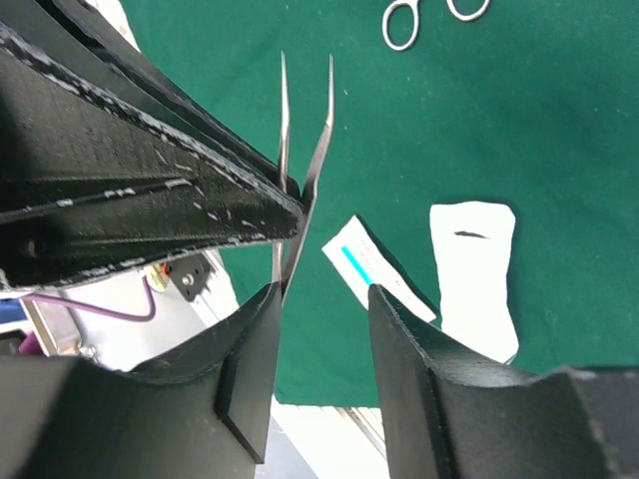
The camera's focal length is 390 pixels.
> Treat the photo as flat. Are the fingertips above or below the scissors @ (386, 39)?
In the photo, the fingertips are below the scissors @ (386, 39).
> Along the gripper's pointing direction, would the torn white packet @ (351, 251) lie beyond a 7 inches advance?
No.
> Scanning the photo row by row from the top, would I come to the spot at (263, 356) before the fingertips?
No.
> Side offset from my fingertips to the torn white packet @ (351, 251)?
Estimate: 0.8 inches to the right.
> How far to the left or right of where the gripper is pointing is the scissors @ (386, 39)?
Maybe 1.5 inches to the right.
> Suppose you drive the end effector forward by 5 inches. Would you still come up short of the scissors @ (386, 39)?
Yes.
